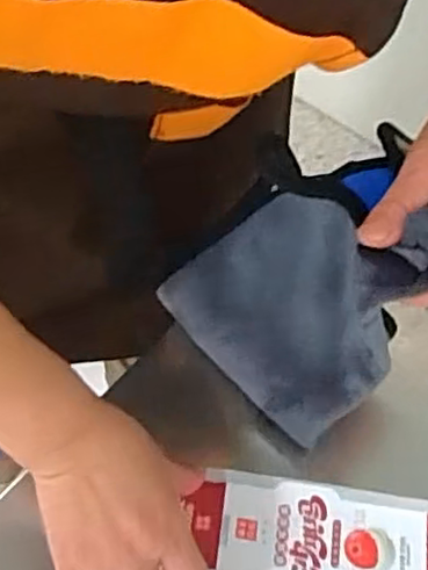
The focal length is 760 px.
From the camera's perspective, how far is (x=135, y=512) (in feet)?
1.293

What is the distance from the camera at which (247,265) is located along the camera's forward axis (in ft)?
1.609

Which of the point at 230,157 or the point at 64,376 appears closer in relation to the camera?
the point at 64,376

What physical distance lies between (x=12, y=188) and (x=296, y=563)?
0.288 m

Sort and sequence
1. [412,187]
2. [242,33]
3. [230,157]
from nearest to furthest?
[242,33]
[412,187]
[230,157]

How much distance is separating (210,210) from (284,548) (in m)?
0.244

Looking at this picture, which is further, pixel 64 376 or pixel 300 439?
pixel 300 439

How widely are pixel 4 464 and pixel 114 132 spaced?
65.7 centimetres

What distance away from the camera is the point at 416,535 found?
46.8cm

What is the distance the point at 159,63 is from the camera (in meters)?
0.290

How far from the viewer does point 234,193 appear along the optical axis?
575 millimetres

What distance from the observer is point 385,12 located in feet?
0.884

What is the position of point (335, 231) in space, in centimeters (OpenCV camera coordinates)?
(7.0, -3.0, 45.6)

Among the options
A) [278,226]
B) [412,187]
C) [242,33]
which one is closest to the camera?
[242,33]

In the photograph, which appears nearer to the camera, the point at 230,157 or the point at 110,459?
the point at 110,459

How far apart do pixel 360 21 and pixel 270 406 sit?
10.69 inches

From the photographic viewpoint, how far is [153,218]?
0.512 m

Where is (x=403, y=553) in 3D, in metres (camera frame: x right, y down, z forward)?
(0.116, 0.165, 0.462)

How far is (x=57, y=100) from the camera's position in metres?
0.381

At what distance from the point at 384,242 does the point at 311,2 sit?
0.133 meters

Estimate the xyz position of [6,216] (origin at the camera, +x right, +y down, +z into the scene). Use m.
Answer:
(-0.135, -0.044, 0.493)

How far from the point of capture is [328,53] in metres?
0.289

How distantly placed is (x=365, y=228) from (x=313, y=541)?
0.205 metres
